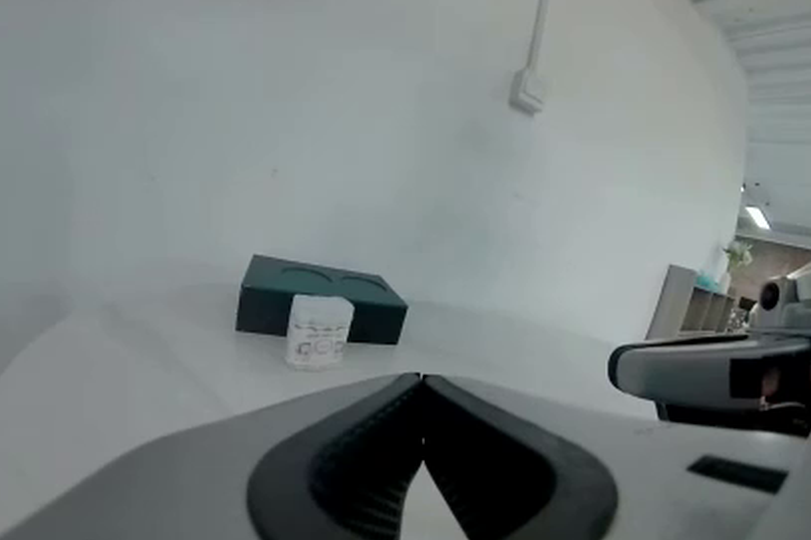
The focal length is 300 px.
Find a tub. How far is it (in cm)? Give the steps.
Location: (317, 331)
Edge pixels: (287, 330), (347, 335)
Apparent size = sqrt((347 - 287)^2 + (335 - 330)^2) = 60 px
Real size ≈ 6.9 cm
Depth = focal length * real size / apparent size = 300 * 6.9 / 60 = 34.5 cm
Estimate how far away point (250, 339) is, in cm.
35.1
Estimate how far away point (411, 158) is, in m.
0.645
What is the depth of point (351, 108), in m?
0.582
